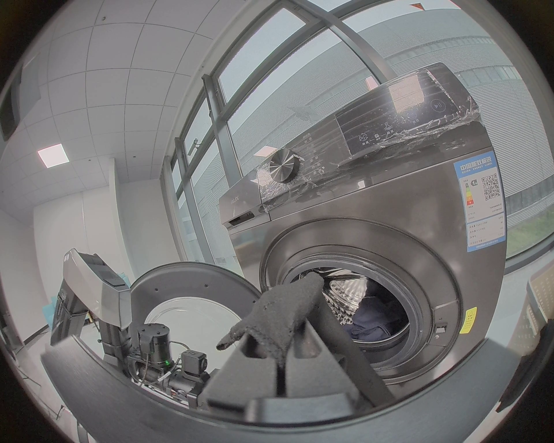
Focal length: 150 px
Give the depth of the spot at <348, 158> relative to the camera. 17.9 cm
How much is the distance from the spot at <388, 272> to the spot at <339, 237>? 9.5 cm
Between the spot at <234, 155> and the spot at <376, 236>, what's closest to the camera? the spot at <376, 236>
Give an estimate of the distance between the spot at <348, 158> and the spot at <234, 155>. 159.2 cm
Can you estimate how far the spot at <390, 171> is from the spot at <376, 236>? 9.1 cm
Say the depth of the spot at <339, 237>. 23.3 cm
